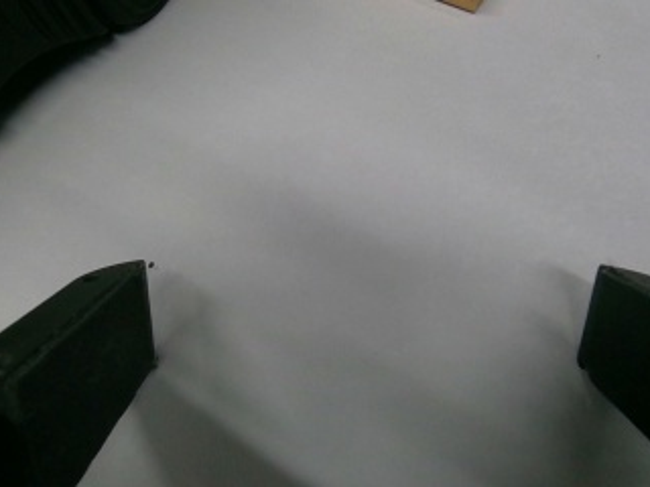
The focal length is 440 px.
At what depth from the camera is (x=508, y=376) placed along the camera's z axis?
10.6 cm

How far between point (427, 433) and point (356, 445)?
1.7 cm

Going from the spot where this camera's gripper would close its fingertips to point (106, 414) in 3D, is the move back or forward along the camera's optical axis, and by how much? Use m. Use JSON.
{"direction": "back", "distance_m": 0.041}

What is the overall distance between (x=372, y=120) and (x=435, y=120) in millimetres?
20

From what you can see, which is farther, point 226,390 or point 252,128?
point 252,128

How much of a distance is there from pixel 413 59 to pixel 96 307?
0.418 ft

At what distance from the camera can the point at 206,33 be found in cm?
15.8

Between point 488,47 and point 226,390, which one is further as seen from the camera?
point 488,47

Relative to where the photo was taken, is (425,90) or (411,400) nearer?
(411,400)

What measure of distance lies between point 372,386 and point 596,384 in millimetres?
46

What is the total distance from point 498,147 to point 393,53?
0.050 meters

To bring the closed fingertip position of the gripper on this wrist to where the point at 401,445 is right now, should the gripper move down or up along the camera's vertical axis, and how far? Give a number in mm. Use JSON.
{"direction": "down", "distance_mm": 40}

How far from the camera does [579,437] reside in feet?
0.285

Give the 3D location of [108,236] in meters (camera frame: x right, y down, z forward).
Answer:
(-0.062, -0.002, 0.126)

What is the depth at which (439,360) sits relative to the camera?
10.8 centimetres

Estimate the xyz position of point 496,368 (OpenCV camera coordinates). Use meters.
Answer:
(0.041, 0.030, 0.107)

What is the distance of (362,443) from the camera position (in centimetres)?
10.1

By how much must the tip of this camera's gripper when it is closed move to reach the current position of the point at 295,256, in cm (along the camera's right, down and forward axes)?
(-1.6, -0.3, 0.8)

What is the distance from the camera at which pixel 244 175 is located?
0.433 feet

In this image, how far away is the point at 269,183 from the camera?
13.1 centimetres

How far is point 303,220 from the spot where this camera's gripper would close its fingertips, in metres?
0.023

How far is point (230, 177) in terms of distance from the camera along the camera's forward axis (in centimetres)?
13.2

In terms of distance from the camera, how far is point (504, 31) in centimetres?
15.5

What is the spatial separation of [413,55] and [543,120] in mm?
48

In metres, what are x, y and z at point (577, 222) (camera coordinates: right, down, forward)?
(0.070, -0.006, 0.123)
